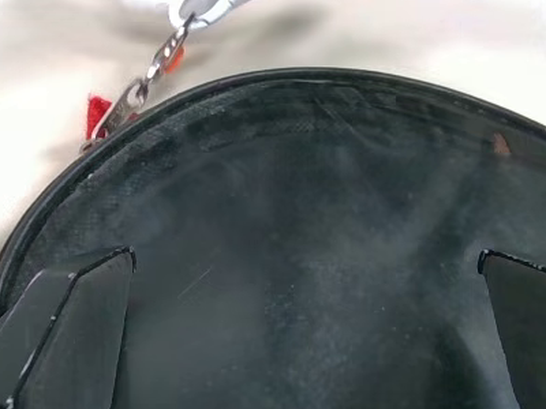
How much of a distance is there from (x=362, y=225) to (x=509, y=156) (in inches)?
2.17

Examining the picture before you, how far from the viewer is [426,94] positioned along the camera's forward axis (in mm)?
155

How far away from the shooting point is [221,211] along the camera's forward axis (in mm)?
127

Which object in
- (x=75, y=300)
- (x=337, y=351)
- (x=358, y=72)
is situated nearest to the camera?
(x=75, y=300)

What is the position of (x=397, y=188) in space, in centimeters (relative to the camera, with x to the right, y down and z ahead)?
(3.2, -0.4, 14.0)

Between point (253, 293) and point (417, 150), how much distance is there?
0.214 ft

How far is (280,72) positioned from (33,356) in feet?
0.336

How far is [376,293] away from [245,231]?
33 mm

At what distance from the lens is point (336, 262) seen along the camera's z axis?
12.3 centimetres

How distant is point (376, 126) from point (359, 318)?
0.197 feet

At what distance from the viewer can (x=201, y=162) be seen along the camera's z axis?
13.5 cm

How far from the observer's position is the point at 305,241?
0.125m

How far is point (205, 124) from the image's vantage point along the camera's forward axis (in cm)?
13.8

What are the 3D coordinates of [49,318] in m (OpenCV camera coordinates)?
(-0.028, 0.014, 0.067)

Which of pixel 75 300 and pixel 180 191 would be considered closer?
pixel 75 300

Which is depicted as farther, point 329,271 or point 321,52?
point 321,52

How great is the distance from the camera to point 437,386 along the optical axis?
10.6 centimetres

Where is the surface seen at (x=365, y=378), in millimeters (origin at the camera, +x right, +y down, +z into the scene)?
(18, 35, 106)

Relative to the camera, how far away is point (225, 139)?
0.139 metres

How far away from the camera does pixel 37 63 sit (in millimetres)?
170

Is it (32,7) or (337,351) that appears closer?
(337,351)

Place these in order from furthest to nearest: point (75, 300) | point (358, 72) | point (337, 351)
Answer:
point (358, 72) → point (337, 351) → point (75, 300)
